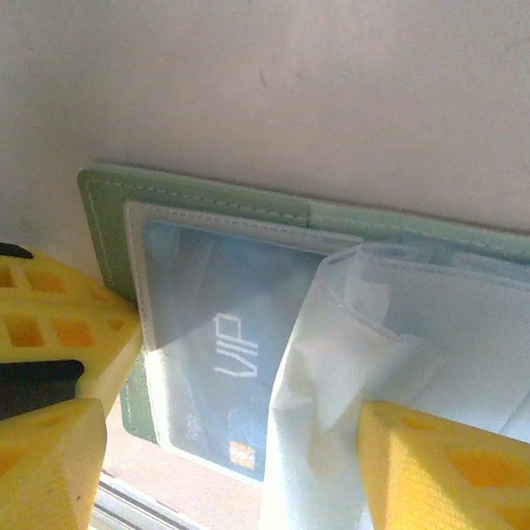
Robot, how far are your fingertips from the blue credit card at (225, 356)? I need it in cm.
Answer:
approximately 2.6 cm
